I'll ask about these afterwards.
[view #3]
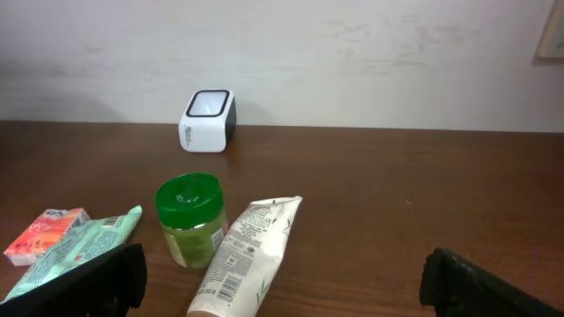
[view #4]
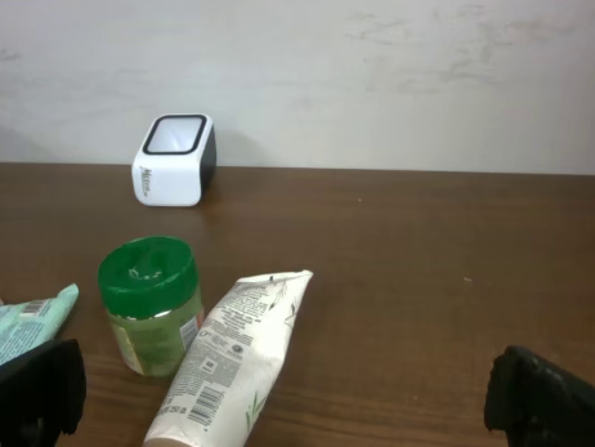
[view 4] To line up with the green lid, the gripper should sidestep left.
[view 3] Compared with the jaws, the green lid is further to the left in the image.
